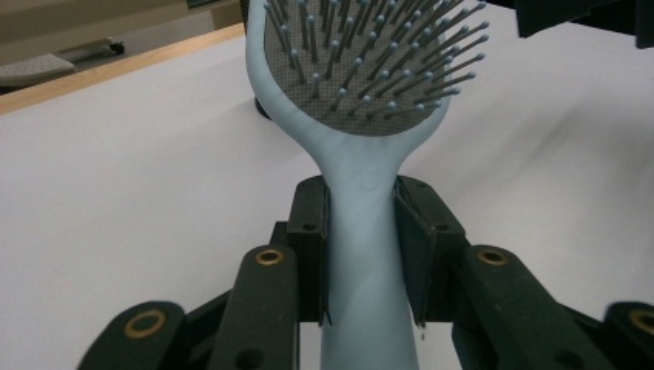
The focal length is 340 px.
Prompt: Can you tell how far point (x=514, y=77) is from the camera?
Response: Somewhere near 33.4 centimeters.

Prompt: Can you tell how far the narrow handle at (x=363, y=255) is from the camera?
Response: Somewhere near 8.8 centimeters.

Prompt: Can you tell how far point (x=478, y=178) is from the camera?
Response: Somewhere near 23.3 centimeters.

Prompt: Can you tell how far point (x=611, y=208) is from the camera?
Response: Somewhere near 21.1 centimeters.

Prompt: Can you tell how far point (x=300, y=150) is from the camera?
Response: Somewhere near 25.7 centimeters.

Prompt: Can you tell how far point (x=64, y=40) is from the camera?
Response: Somewhere near 111.8 centimeters.

